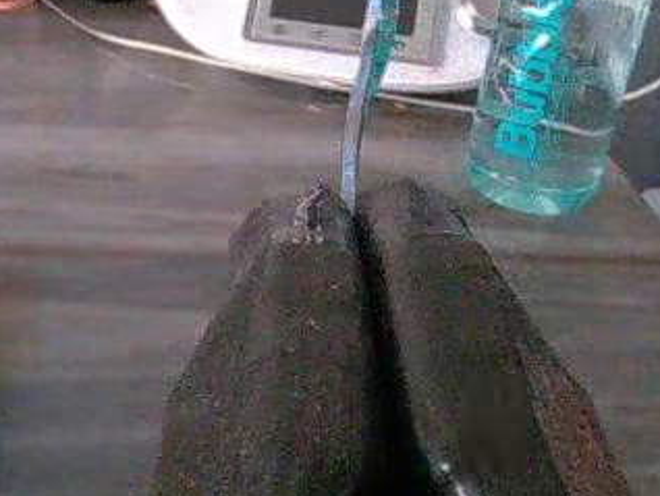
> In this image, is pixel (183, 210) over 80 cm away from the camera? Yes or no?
no
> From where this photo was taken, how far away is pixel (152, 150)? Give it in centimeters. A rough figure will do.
Pixel (152, 150) sits 42 cm from the camera.
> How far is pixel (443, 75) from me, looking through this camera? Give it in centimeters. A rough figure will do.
Measured from the camera, pixel (443, 75) is 50 cm away.
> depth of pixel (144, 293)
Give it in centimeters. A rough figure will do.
The distance from the camera to pixel (144, 293) is 31 cm.
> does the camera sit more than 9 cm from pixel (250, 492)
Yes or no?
no
